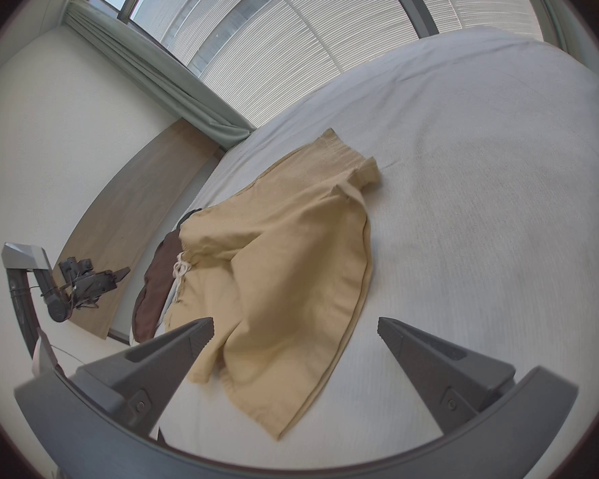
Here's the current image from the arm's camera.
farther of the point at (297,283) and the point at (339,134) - The point at (339,134)
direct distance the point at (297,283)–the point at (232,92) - 138.6 cm
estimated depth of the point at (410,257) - 11.8 cm
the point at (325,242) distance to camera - 14.4 cm
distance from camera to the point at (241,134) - 109.6 cm
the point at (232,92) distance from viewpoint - 92.9 cm
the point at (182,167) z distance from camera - 98.5 cm
